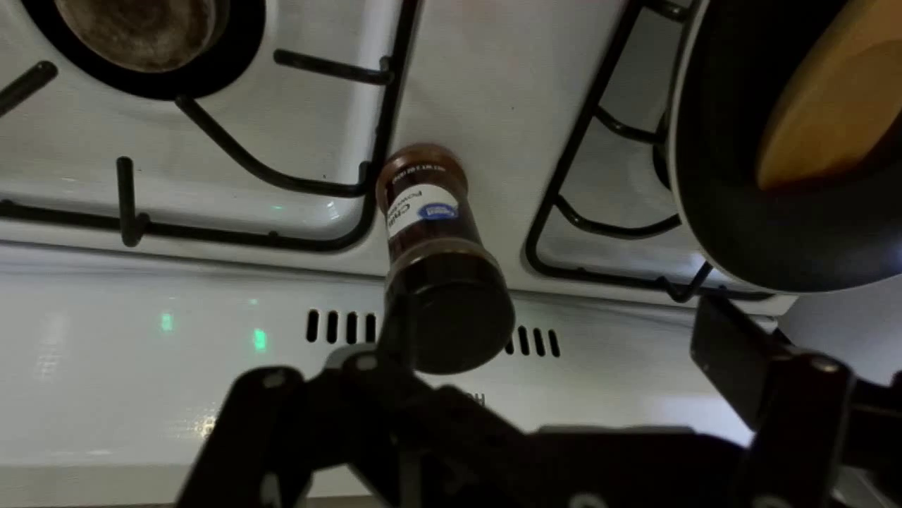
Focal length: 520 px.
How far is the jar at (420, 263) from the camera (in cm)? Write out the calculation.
Real span ≈ 3.8 cm
Edge pixels: (387, 275), (480, 244)
Span in pixels = √((480 − 387)² + (275 − 244)²) = 98 px
Distance = focal length × real span ÷ span in pixels = 520 × 3.8 ÷ 98 = 20.2 cm
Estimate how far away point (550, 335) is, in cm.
34.3
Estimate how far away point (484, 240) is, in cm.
32.0
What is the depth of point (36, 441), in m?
0.222
